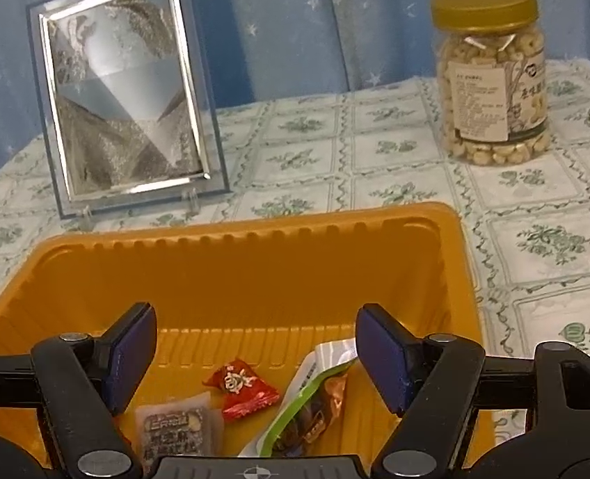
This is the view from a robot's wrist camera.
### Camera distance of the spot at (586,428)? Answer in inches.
Approx. 2.5 in

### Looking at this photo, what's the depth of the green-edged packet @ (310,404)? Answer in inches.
Approx. 9.5 in

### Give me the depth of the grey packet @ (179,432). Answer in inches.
Approx. 9.5 in

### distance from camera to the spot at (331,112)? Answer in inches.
Approx. 23.3 in

